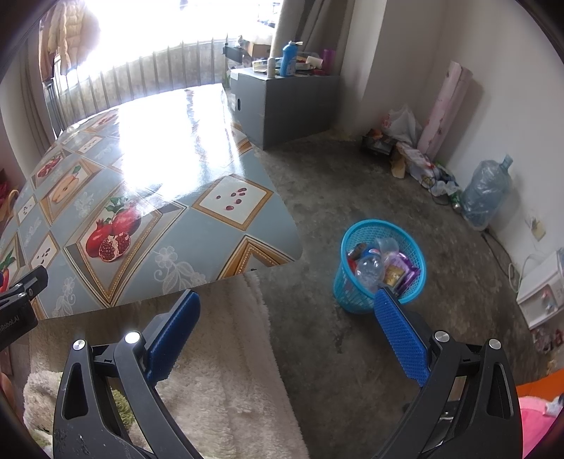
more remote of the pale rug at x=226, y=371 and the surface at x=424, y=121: the surface at x=424, y=121
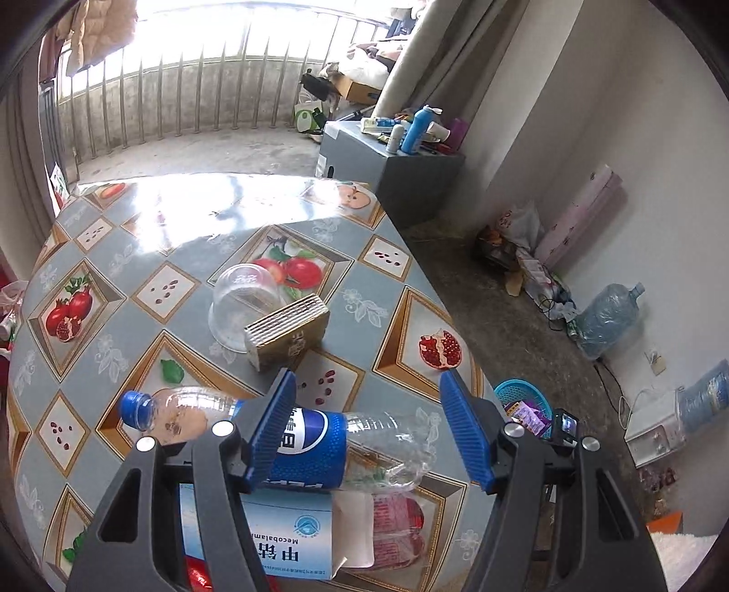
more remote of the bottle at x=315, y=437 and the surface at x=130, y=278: the surface at x=130, y=278
